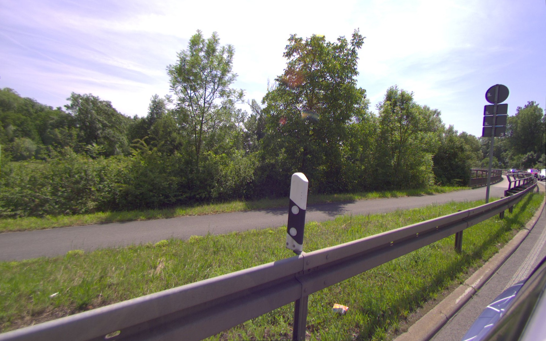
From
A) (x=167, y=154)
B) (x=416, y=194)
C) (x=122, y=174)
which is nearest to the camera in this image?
(x=122, y=174)

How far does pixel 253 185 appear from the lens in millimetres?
11371

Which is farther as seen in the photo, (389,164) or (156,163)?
(389,164)

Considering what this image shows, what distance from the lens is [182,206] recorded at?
878 cm

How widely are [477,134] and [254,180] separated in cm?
8823

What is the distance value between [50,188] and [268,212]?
22.4 ft

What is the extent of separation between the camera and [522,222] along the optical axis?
7.25 metres

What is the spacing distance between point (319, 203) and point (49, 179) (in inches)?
354

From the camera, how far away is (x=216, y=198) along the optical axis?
1016 centimetres

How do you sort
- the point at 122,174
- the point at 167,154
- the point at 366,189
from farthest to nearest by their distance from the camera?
1. the point at 366,189
2. the point at 167,154
3. the point at 122,174

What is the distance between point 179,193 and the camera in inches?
377

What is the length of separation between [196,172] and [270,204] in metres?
2.92

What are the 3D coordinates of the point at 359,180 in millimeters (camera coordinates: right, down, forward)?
(4672, 681, 14699)

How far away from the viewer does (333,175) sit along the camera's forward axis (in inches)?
551

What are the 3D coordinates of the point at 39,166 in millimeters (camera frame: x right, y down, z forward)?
(-6961, -22, 8539)

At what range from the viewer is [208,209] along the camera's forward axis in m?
8.71

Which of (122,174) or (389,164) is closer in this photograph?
(122,174)

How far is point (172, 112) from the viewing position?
10823 mm

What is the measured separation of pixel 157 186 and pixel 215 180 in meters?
2.21

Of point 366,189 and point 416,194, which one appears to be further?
point 366,189

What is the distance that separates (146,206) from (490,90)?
11.6 m

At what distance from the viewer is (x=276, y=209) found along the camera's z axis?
9.04m

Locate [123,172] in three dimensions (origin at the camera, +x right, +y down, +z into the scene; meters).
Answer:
(-4.88, 0.15, 9.45)
